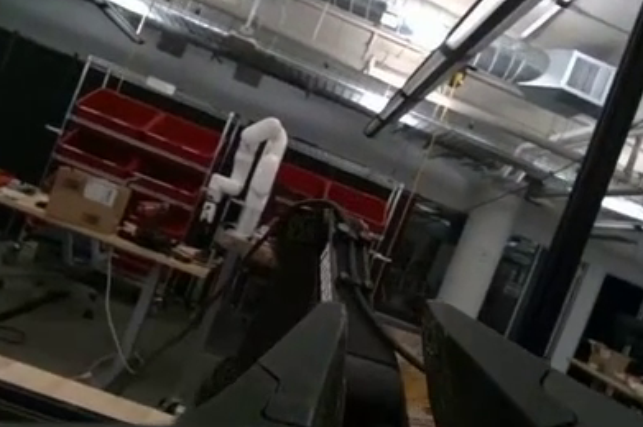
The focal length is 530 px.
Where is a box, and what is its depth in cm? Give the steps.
Position in the image: (86, 197)
Edges: (80, 225), (95, 177)
Size in the image = √((95 - 80)² + (225 - 177)²) = 50 px
Physical size ≈ 25.2 cm
Depth = focal length × physical size / size in the image = 530 × 25.2 / 50 = 267.1 cm
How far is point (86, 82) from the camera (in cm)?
436.7
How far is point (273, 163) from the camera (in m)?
2.687
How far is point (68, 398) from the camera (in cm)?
79.9
